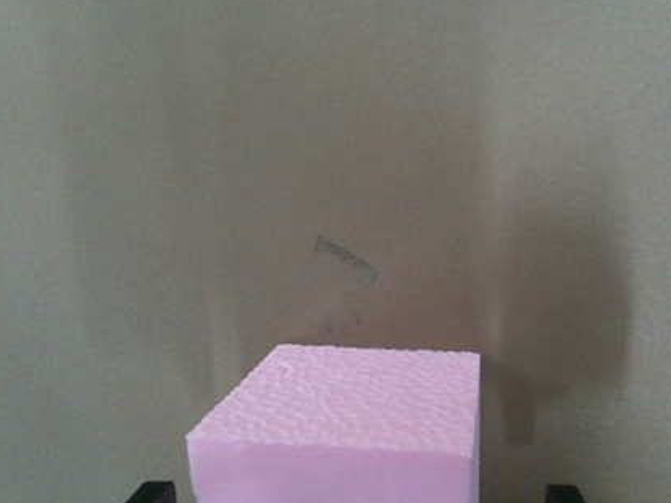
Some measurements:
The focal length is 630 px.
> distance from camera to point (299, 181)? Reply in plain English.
Point (299, 181) lies at roughly 176 mm from the camera.
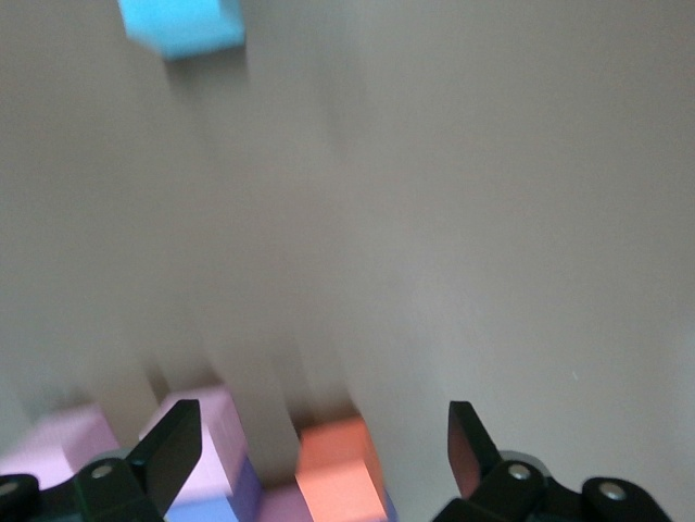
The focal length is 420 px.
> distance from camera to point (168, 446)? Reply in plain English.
Point (168, 446) lies at roughly 124 mm from the camera.
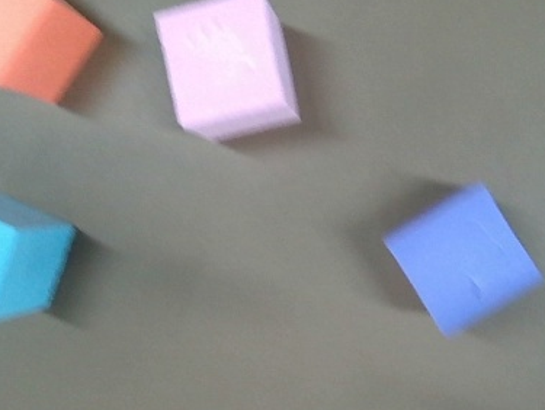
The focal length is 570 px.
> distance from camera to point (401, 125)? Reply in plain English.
Point (401, 125) lies at roughly 352 mm from the camera.
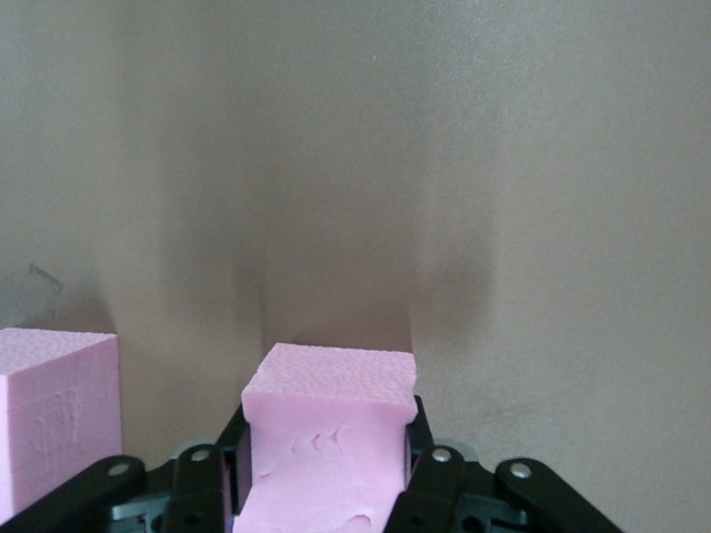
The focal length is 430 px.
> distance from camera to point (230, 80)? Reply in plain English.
Point (230, 80) lies at roughly 187 mm from the camera.
